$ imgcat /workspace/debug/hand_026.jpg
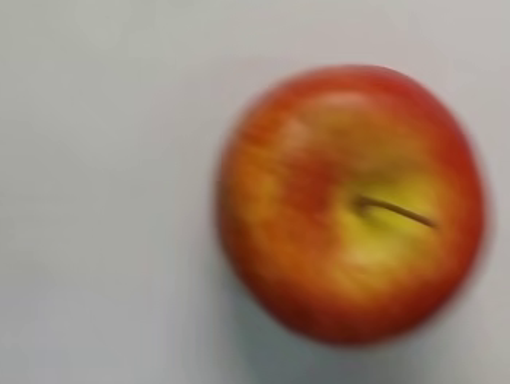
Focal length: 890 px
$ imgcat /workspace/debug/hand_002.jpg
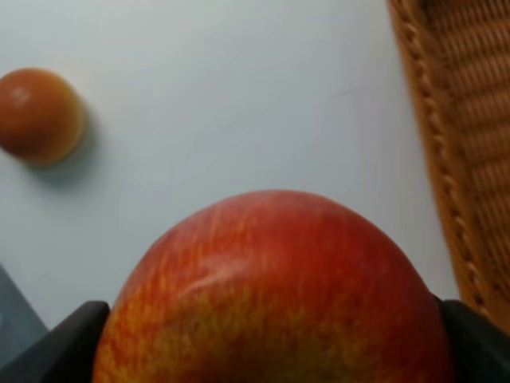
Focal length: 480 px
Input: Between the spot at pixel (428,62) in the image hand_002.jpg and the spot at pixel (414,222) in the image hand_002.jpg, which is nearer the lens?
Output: spot at pixel (428,62) in the image hand_002.jpg
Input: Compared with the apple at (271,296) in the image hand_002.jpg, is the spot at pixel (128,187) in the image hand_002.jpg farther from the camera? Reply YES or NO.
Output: YES
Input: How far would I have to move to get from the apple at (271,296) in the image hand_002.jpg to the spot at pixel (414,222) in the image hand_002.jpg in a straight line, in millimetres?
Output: 282
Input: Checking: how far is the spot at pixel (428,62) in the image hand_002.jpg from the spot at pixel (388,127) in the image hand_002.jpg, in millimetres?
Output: 62
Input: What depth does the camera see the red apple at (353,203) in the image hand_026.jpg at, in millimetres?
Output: 232
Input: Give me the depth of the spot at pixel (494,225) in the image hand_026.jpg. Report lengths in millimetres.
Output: 302
